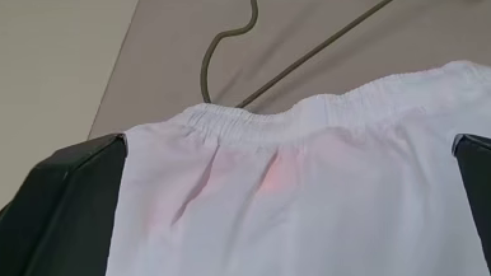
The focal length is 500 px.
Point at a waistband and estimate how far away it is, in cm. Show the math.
Pixel: (379, 102)
Opposite edges: (199, 130), (484, 83)
Span in the image = √((484 - 199)² + (130 - 83)²) = 289 px
Actual span ≈ 17.9 cm
Depth = focal length · actual span / span in the image = 500 · 17.9 / 289 = 31.0 cm
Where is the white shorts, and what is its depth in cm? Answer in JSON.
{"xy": [298, 255], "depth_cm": 26.2}
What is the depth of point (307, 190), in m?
0.287
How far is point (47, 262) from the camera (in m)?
0.065
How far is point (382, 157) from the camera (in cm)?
28.7
